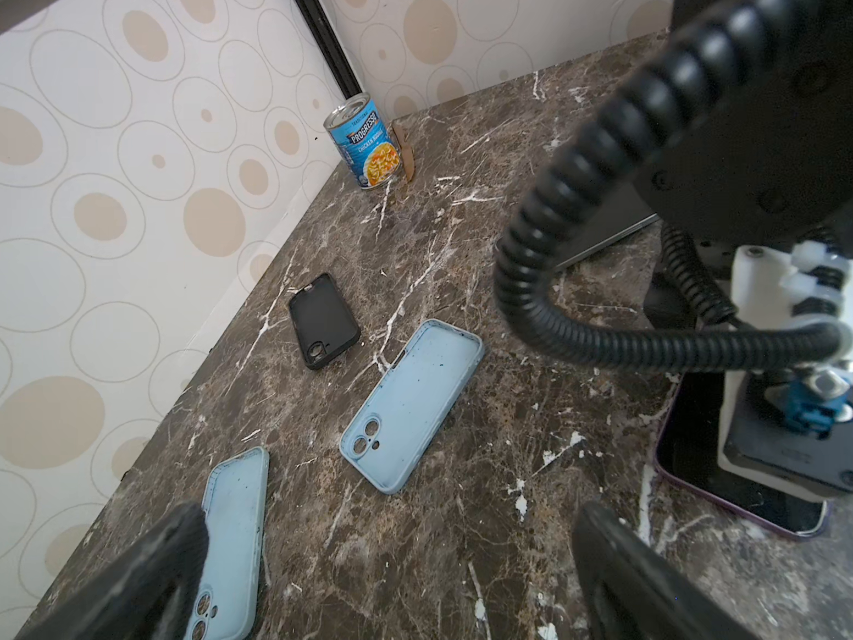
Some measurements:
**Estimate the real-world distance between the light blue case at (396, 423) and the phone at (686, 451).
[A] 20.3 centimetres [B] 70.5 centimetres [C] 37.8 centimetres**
A

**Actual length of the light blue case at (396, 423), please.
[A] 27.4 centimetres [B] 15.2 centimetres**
B

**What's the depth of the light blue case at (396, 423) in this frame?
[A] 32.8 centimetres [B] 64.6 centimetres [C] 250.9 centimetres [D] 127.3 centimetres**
A

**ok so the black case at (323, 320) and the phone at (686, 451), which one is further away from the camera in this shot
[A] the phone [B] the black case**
B

